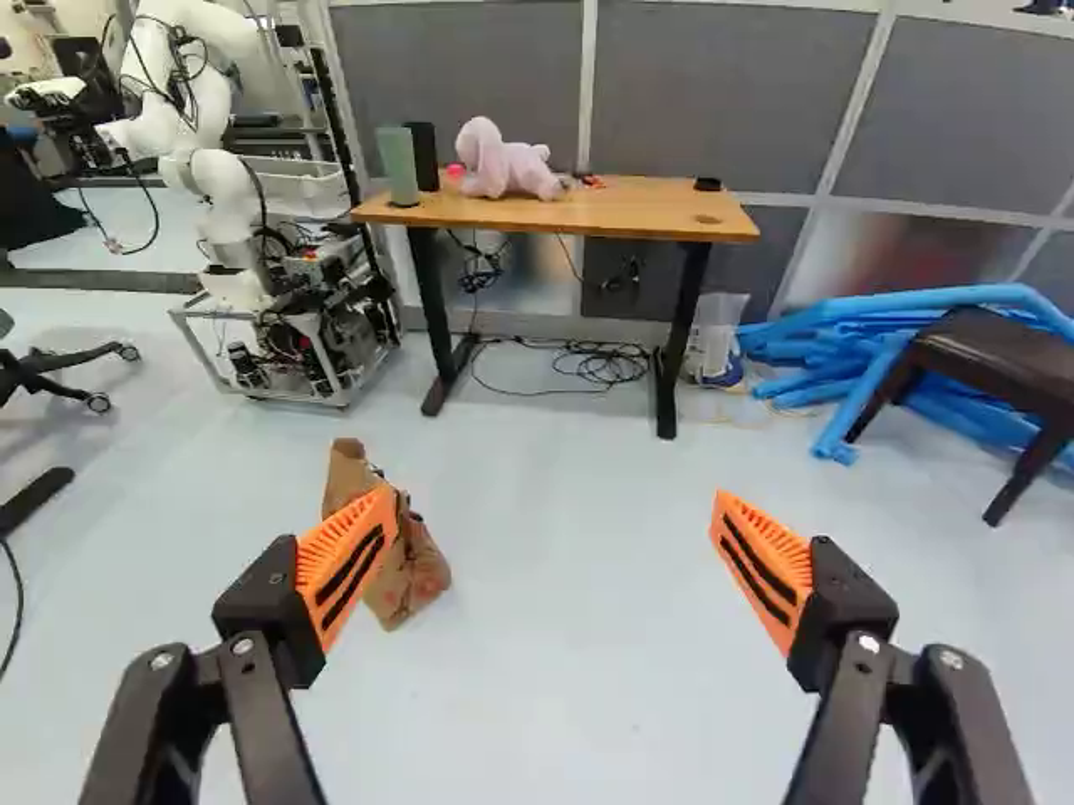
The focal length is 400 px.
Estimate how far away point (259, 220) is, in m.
1.136
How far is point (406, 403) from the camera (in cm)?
154.7
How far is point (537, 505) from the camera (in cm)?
120.6
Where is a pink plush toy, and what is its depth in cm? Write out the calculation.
Pixel: (500, 166)
Opposite edges: (460, 156), (547, 159)
Apparent size = √((547 − 460)² + (159 − 156)²) = 87 px
Physical size ≈ 24.3 cm
Depth = focal length × physical size / apparent size = 400 × 24.3 / 87 = 111.7 cm
